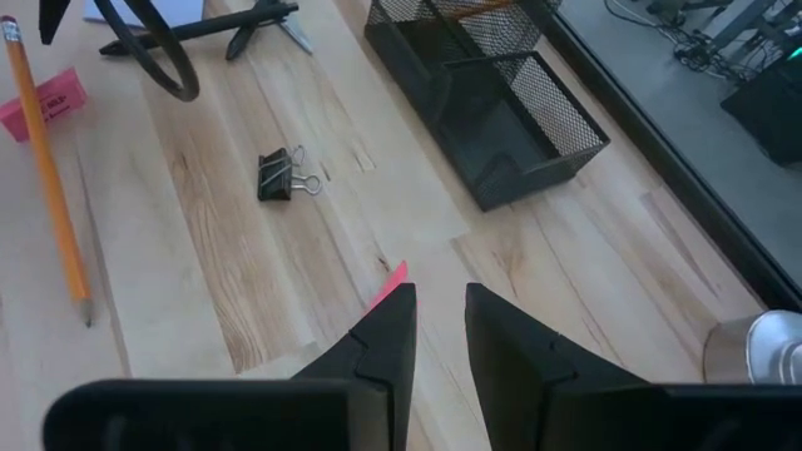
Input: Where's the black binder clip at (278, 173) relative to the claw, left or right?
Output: Left
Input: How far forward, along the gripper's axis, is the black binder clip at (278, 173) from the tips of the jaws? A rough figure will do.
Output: 16 cm
